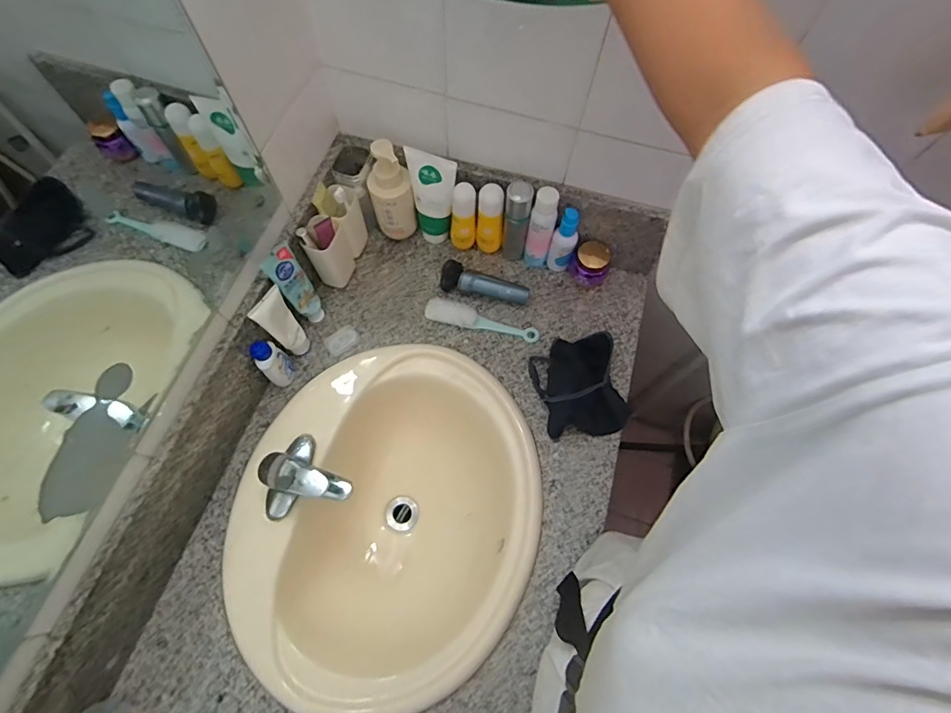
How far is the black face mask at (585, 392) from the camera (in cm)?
73.0
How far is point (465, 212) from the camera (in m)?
0.787
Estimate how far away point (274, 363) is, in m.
0.696
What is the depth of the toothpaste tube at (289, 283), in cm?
73.4
